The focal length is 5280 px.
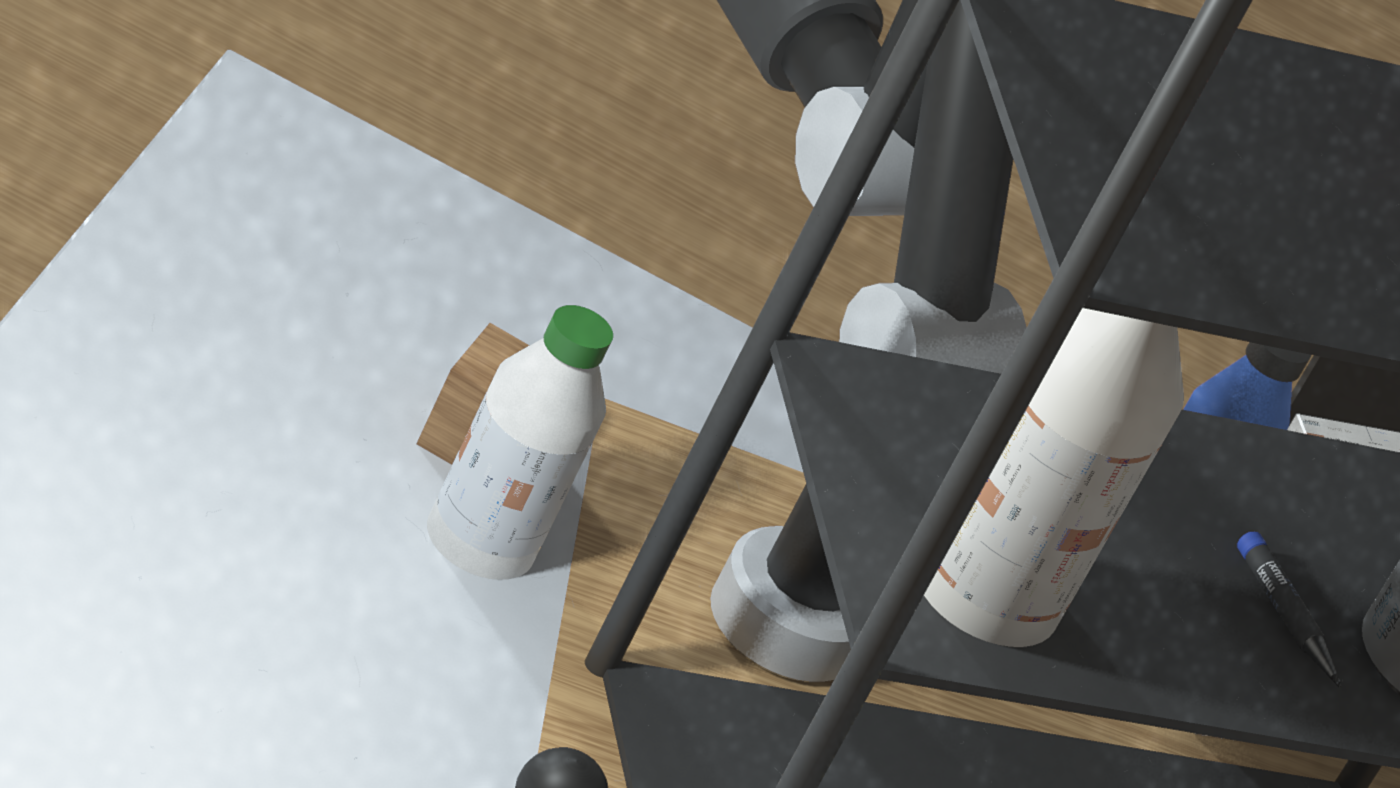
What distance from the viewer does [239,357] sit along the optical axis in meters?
2.562

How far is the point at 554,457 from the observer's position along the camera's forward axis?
8.076 feet

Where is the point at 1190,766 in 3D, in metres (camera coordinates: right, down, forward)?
(0.241, 0.183, 2.592)

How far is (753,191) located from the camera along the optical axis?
4495 millimetres

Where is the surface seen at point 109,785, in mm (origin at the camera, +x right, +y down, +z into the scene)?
(-257, 171, 2300)

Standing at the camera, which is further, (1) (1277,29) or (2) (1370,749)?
(1) (1277,29)

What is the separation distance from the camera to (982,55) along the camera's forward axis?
2.202 m

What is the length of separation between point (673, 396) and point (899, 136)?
0.270 m

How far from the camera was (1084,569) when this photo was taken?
7.348ft

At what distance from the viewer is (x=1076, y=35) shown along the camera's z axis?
7.338 ft

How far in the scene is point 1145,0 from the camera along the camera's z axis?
4.991 m

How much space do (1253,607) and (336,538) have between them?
1.448 feet

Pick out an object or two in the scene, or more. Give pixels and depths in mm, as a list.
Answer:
- bottle (524, 449): 2458 mm

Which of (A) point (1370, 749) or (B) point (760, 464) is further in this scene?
(B) point (760, 464)

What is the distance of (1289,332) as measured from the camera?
6.969 ft

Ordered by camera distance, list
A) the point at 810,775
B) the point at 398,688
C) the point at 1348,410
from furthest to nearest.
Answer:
the point at 1348,410
the point at 398,688
the point at 810,775

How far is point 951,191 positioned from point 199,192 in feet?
1.431

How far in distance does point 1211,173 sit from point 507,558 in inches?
18.24
